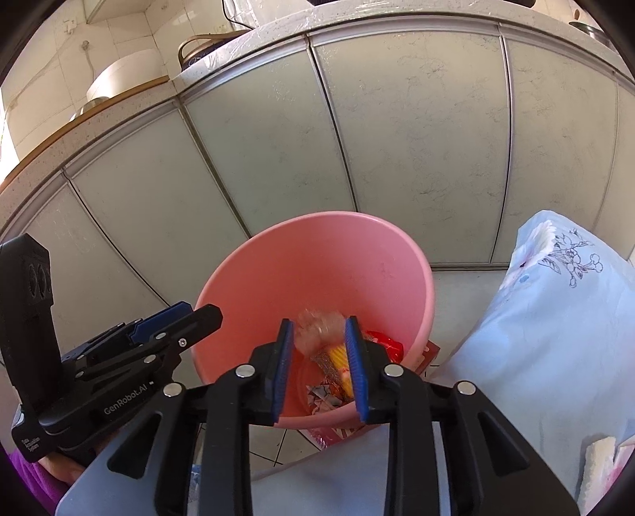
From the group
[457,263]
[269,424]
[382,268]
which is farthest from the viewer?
[457,263]

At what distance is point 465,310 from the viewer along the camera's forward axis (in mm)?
601

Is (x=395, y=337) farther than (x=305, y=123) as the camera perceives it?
No

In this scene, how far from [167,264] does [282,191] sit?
356mm

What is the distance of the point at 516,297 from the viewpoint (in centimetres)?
13.7

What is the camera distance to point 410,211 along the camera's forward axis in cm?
58.5

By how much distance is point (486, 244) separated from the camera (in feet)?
1.90

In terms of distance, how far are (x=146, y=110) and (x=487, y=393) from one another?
73.1 centimetres

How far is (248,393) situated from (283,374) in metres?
0.02

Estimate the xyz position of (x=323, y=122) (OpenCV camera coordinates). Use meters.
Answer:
(0.012, -0.305, 0.474)

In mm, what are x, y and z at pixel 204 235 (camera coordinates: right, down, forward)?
(-315, -72, 624)

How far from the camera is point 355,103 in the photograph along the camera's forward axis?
424mm

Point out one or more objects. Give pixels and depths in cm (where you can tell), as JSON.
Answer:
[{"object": "bag", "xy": [317, 329], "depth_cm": 36.3}, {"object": "light blue flowered cloth", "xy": [556, 317]}, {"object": "net", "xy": [325, 361]}, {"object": "red wrapper", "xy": [383, 343]}]

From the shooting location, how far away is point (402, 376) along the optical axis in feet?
0.24

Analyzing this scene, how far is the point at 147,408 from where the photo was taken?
2.10 inches

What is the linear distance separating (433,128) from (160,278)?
0.69m

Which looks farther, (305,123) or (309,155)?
(309,155)

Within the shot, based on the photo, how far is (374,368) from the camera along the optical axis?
0.08 m
